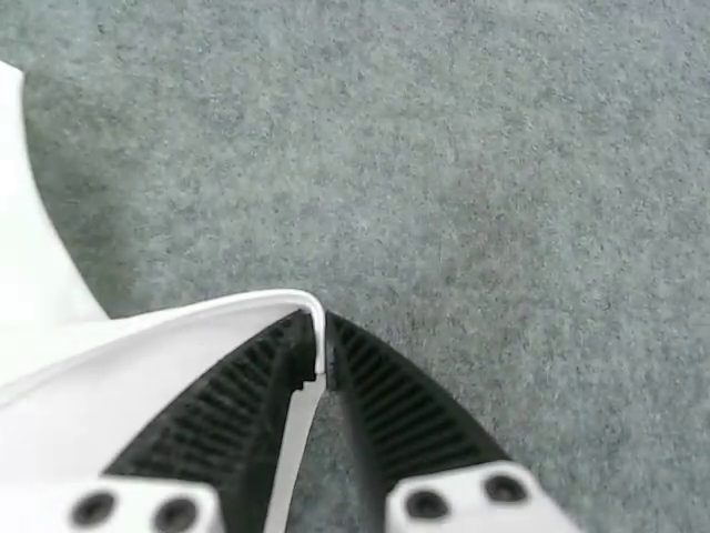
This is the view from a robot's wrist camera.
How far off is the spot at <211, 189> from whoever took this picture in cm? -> 17.6 centimeters, roughly.
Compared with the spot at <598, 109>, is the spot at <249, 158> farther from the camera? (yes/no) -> No.
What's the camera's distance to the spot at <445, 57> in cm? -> Estimated at 22.7 centimeters.
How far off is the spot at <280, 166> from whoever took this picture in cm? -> Somewhere near 18.6 centimeters.
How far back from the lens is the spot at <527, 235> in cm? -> About 21.1 centimeters.
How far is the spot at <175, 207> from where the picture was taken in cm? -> Maybe 17.1 centimeters.
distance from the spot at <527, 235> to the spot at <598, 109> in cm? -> Around 8.6 centimeters, point to point.
